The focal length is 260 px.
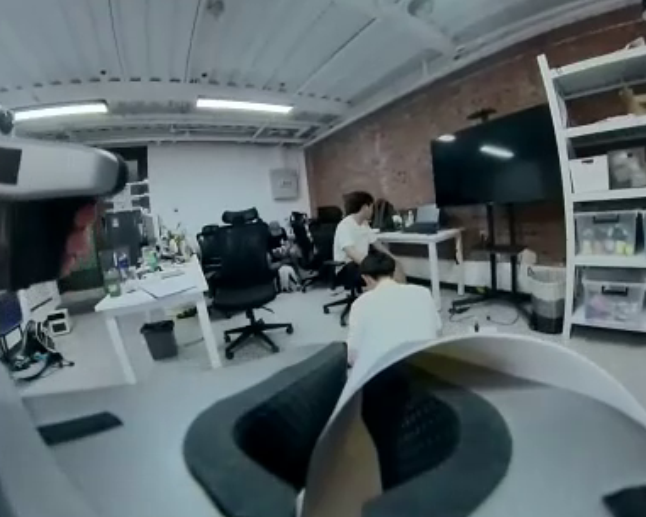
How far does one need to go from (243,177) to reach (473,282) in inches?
172.30

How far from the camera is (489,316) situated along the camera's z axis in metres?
1.960

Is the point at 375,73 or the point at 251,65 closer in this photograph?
the point at 251,65

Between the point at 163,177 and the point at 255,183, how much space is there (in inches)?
68.11

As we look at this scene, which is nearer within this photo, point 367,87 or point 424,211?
point 424,211

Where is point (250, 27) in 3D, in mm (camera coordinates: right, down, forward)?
(-734, -2057, 1758)

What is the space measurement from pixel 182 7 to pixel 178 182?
3.352 m

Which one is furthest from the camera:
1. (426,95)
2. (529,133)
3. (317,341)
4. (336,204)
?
(336,204)

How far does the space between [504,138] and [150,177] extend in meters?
5.237

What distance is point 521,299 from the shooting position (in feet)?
6.580

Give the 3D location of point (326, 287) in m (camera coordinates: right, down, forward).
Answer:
(0.046, 0.420, 3.734)

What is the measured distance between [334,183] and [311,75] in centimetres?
201.1

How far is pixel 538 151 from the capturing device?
1.379 metres

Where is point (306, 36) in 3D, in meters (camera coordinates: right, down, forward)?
(-0.225, -2.153, 1.961)

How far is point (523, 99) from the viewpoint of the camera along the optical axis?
161.9 cm

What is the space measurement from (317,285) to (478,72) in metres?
3.457

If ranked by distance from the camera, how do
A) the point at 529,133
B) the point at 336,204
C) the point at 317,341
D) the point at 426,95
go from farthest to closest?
the point at 336,204
the point at 426,95
the point at 317,341
the point at 529,133

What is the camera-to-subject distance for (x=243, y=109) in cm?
348.1

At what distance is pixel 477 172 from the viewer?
1.866 m

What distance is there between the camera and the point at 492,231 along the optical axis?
78.47 inches

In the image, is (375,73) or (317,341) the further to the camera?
(375,73)

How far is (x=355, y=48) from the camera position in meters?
2.220

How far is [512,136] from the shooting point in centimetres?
151.0
